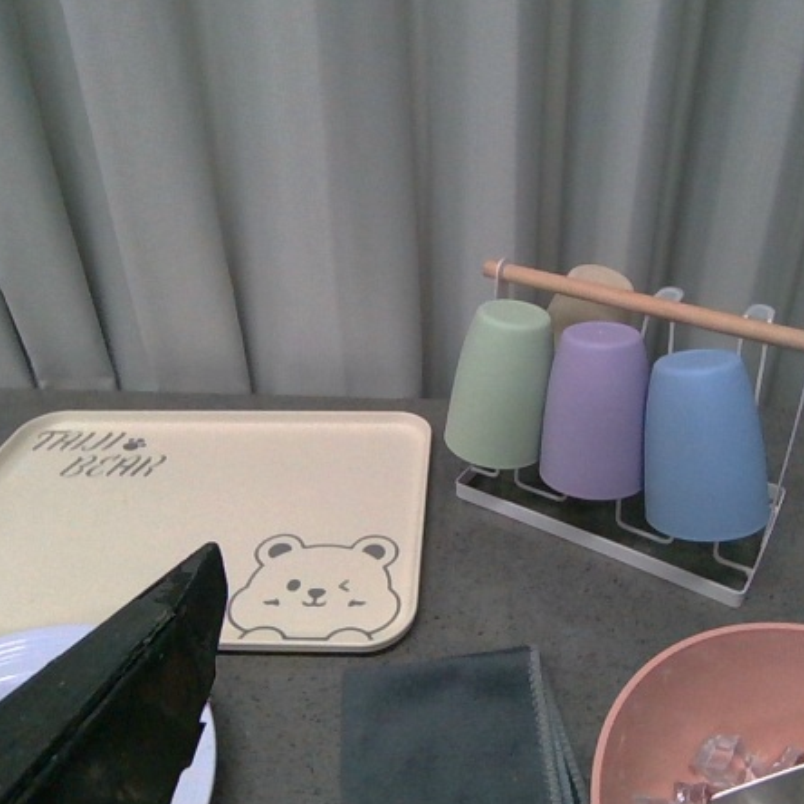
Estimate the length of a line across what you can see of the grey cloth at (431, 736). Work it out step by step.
Actual size ≈ 12.0 cm
Opposite edges: (343, 736), (567, 736)
Size in pixels = 567 - 343 = 224 px
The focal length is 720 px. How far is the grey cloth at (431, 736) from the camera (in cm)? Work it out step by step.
Depth = focal length · actual size / size in pixels = 720 · 12.0 / 224 = 38.6 cm
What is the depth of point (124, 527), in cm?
55.7
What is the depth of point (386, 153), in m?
0.611
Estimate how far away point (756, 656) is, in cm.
33.6
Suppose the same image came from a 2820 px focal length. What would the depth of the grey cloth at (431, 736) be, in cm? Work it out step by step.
Depth = focal length · actual size / size in pixels = 2820 · 12.0 / 224 = 151.1 cm
